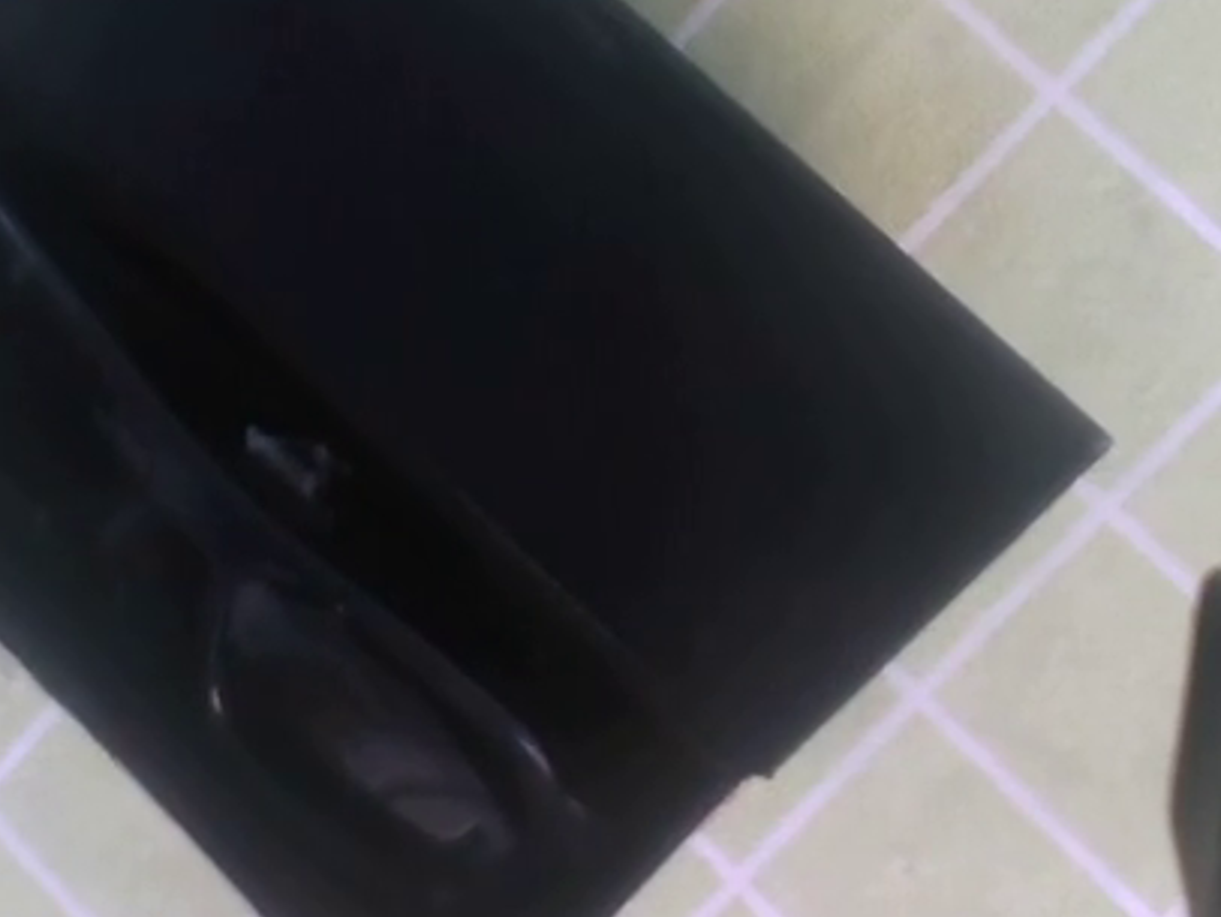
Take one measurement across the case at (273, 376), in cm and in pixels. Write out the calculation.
Actual size ~ 12.8 cm
Edge pixels: (18, 657), (615, 1)
Size in pixels = sqrt((615 - 18)**2 + (657 - 1)**2) = 887 px
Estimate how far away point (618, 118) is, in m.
0.232
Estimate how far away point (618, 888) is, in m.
0.251
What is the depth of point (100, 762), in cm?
29.2
